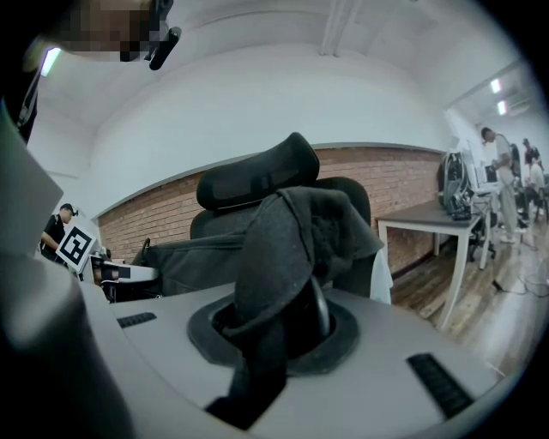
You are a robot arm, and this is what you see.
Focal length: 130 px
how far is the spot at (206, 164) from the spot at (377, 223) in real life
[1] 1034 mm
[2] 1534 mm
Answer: [2] 1534 mm
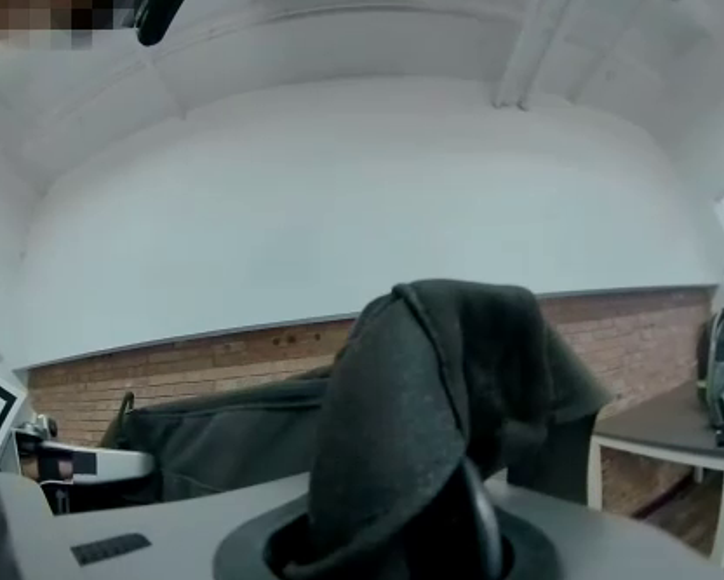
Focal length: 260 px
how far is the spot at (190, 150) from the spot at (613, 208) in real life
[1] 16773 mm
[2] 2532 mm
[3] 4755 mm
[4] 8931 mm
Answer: [2] 2532 mm
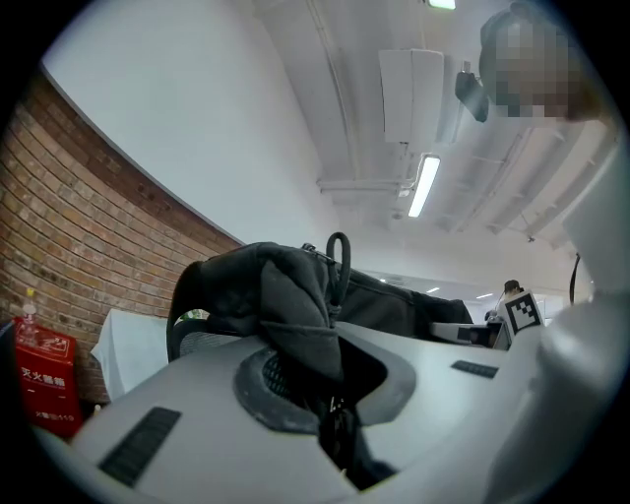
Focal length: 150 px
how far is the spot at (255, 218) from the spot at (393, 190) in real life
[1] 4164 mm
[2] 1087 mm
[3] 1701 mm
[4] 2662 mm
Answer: [3] 1701 mm
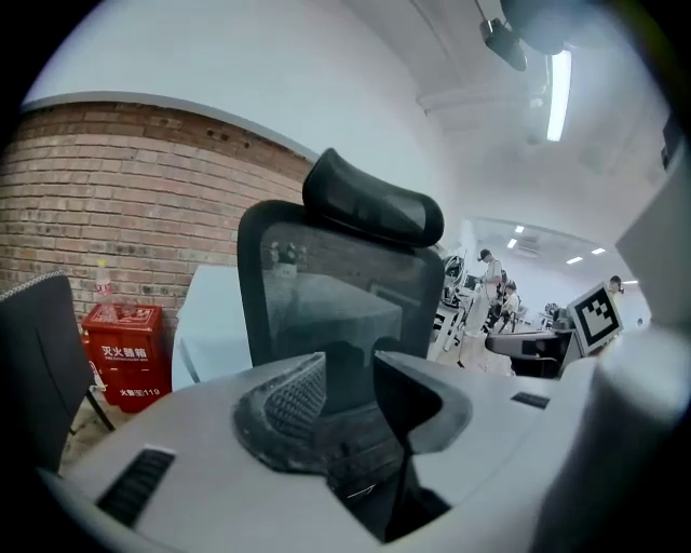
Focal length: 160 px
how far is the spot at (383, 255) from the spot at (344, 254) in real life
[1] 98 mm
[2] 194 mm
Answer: [1] 98 mm
